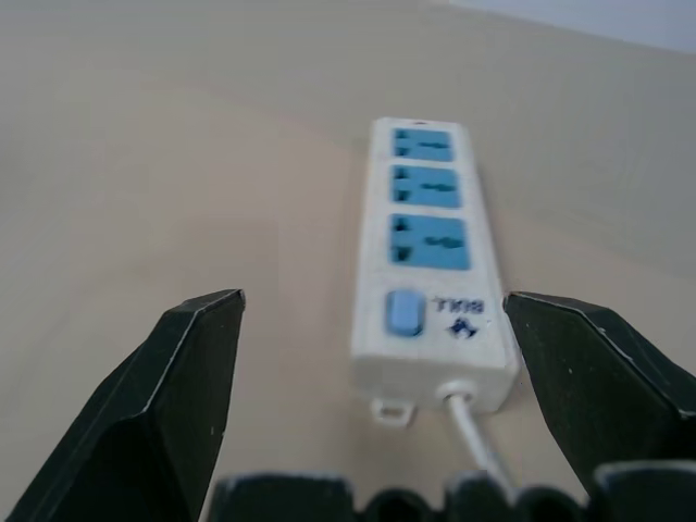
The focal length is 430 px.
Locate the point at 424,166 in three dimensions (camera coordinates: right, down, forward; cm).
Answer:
(4.3, -4.9, 22.4)

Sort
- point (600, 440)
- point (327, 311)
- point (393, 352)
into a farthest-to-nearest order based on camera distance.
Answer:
point (327, 311) → point (393, 352) → point (600, 440)

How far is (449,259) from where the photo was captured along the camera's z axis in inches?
6.93

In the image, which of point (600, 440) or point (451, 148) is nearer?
point (600, 440)

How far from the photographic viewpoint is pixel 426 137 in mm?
246

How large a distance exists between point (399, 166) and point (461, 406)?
12.2 centimetres

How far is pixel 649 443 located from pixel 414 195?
6.16 inches

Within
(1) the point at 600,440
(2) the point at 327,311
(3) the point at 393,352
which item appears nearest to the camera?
(1) the point at 600,440

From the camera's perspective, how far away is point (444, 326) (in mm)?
153

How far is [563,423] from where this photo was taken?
8.1 centimetres

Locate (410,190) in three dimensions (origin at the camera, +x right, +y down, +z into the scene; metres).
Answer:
(0.033, -0.034, 0.209)

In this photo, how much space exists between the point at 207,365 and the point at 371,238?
11.7 centimetres

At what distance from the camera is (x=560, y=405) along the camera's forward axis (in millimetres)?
82

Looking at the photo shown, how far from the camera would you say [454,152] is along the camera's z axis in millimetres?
236

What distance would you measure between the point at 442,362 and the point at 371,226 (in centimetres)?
7.0

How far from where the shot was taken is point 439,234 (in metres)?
0.187

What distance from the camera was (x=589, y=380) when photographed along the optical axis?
7.2 cm

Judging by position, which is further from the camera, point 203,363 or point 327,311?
point 327,311

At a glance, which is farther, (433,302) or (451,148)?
(451,148)

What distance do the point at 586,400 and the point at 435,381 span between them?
8.3cm

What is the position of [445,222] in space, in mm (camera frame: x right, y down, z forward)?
(46, -17, 192)

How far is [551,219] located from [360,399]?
0.165 m

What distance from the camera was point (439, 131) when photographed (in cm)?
25.2
